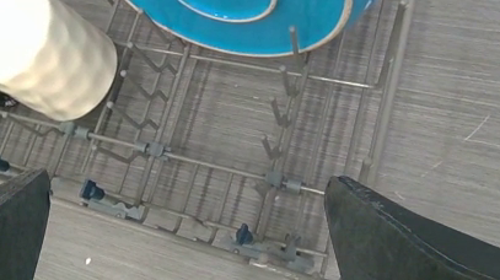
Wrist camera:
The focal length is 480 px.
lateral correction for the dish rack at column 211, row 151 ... Right.
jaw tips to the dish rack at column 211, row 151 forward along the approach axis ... 17.1 cm.
